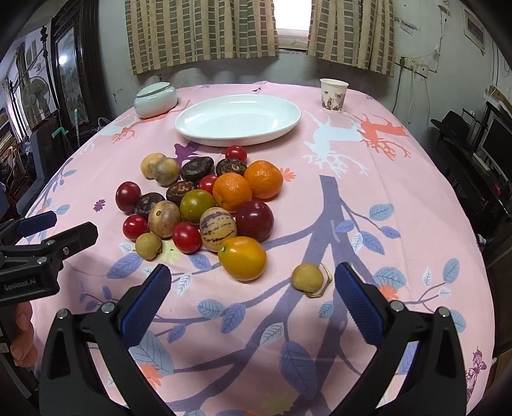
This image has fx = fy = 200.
Q1. How wide is the yellow tomato, so I know how far to open the claw? A rough figure will do. Tell me briefly.
A1. About 4 centimetres.

Q2. dist the small tan fruit @ [307, 276] to the yellow tomato @ [243, 257]? A rough figure will do. Tell me briefly.
A2. Roughly 6 centimetres.

Q3. What's the spatial distance between the striped melon fruit @ [218, 228] and the paper cup @ [333, 95]? A rough figure will do. Tell me briefly.
A3. Somewhere around 43 centimetres.

